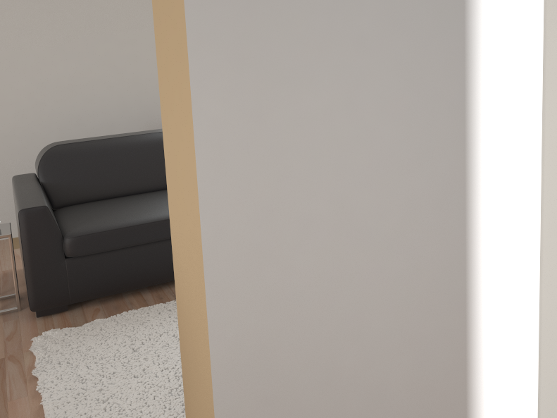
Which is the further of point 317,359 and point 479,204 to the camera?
point 479,204

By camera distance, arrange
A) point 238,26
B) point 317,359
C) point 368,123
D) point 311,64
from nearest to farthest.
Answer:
1. point 238,26
2. point 311,64
3. point 368,123
4. point 317,359

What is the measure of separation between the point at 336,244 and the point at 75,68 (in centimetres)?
400

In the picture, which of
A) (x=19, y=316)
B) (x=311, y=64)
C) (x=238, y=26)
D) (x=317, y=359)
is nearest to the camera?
(x=238, y=26)

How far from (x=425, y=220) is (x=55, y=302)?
2.69 m

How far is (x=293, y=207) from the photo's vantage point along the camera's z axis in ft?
4.46

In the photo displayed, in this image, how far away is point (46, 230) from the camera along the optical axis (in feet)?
11.4

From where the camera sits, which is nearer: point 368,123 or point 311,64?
point 311,64

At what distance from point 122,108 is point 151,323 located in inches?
88.8

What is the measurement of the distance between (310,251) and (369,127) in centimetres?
31

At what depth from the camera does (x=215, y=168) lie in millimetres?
1260

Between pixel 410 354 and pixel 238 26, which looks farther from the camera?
pixel 410 354

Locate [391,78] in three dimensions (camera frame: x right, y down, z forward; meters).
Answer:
(0.26, -0.30, 1.38)

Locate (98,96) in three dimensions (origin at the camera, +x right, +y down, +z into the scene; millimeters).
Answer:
(-1465, -910, 4963)

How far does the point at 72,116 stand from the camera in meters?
4.92

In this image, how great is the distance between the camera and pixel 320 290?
144 cm

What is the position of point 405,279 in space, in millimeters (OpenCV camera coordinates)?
(307, 168, 1544)

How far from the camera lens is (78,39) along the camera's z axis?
4.78m

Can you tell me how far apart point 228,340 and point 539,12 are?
1105 millimetres

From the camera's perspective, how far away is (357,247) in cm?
146

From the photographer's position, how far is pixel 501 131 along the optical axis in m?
1.57

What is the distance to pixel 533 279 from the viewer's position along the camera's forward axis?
1.74 m

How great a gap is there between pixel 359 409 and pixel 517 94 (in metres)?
0.87
